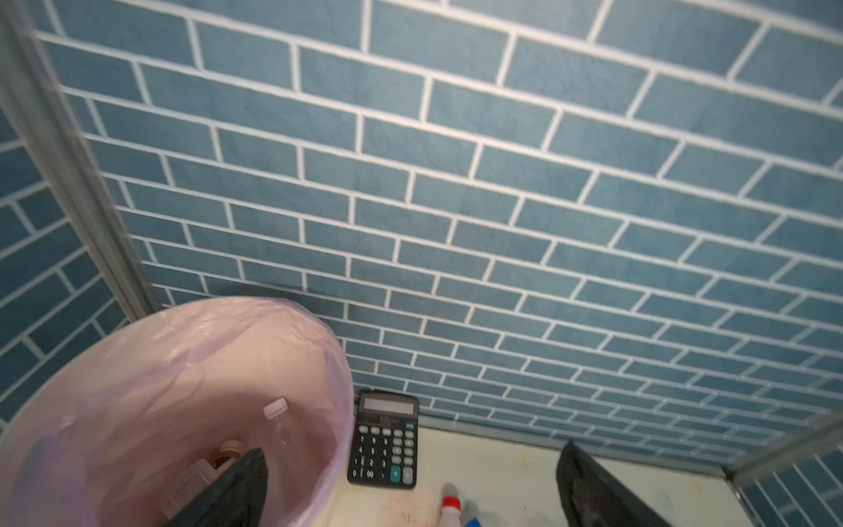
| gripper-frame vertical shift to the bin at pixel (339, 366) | 12.4 centimeters down |
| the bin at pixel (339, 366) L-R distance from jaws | 7.3 centimeters to the left |
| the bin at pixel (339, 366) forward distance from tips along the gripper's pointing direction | 18.8 centimeters |
